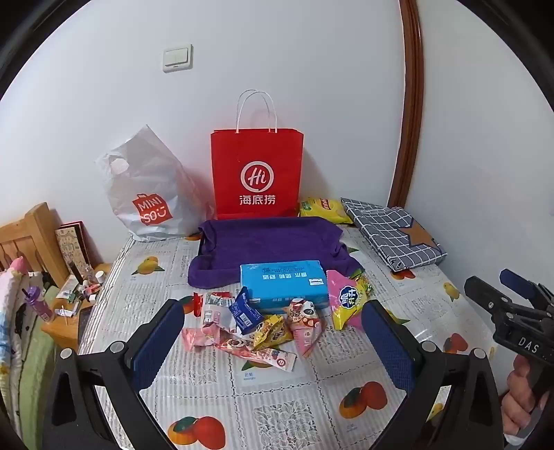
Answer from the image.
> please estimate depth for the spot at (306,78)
The camera is 501 millimetres from the spot at (306,78).
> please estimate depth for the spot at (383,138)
The camera is 646 millimetres from the spot at (383,138).
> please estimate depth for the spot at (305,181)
The camera is 692 millimetres from the spot at (305,181).
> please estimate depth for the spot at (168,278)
The camera is 427 millimetres from the spot at (168,278).
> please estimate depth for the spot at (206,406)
The camera is 220 millimetres from the spot at (206,406).
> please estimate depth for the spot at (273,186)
The camera is 548 millimetres from the spot at (273,186).
